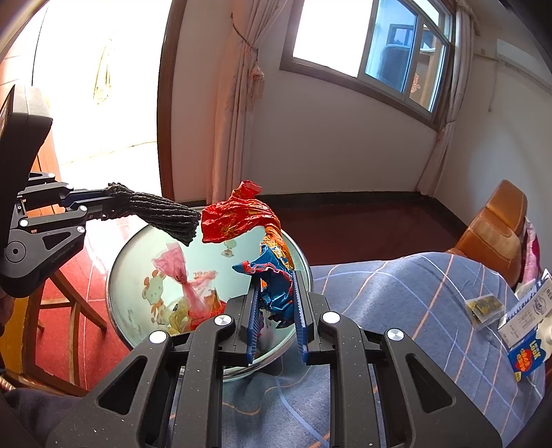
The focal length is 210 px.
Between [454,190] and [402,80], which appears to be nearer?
[402,80]

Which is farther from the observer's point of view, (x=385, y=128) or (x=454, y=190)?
(x=454, y=190)

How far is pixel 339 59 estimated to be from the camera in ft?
3.044

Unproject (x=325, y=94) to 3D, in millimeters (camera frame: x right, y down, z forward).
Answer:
(293, -734, 1000)

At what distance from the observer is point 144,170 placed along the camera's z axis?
64.67 inches

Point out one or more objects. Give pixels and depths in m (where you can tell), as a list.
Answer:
- blue checked cover (431, 310): 0.183 m
- orange headboard (496, 223)
- carton (528, 327)
- wooden stool (51, 310)
- bin (134, 261): 0.213 m

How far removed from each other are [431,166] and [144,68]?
10.587 feet

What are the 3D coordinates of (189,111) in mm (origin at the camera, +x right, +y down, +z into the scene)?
(-371, -512, 801)

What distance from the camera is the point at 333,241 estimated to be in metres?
1.258

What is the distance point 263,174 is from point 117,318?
113.1cm

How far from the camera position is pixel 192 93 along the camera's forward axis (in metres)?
0.752

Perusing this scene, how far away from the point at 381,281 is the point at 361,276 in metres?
0.034

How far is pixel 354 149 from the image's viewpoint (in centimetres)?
132.8

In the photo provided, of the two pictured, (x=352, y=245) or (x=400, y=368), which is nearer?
(x=400, y=368)

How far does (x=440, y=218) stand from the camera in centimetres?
185.4

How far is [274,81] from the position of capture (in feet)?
2.833

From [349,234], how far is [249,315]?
4.454 feet

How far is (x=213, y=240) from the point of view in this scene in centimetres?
18.0
